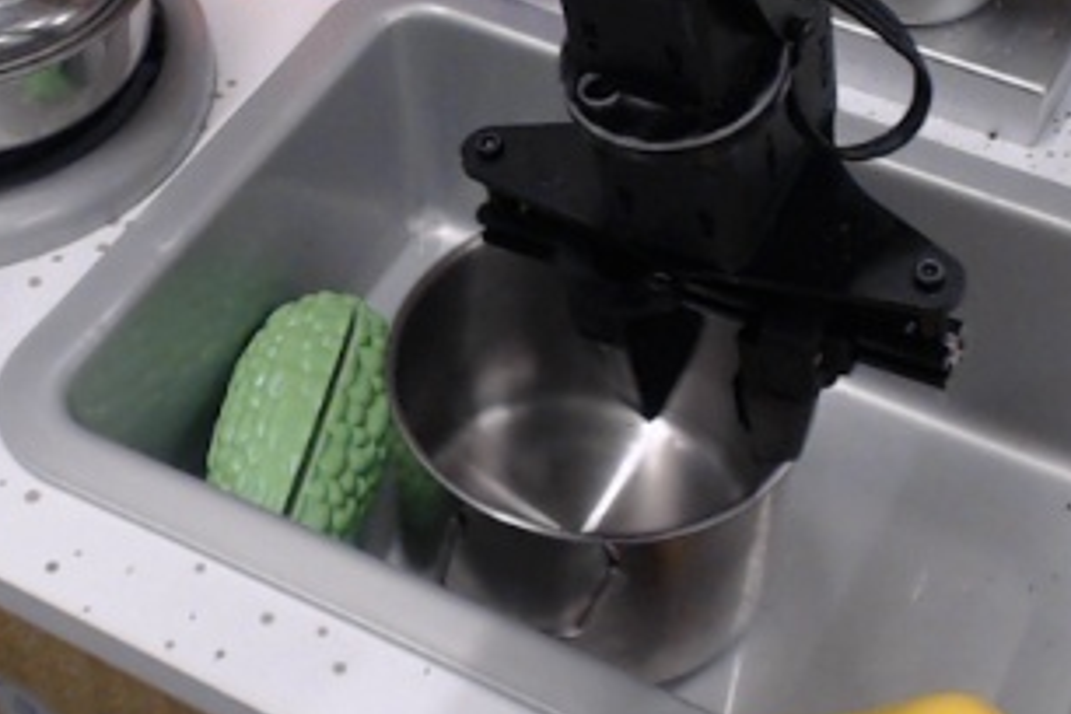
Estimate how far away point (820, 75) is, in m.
0.404
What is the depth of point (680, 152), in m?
0.360
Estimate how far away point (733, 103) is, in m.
0.361
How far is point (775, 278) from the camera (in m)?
0.393
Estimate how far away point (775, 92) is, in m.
0.362
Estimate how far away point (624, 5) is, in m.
0.346
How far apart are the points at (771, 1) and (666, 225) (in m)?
0.067
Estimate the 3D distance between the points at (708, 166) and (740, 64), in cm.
2.1
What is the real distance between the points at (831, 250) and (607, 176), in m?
0.044
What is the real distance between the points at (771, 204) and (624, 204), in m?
0.029
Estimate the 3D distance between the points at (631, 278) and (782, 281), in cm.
4.4
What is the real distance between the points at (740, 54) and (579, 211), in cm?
6.3
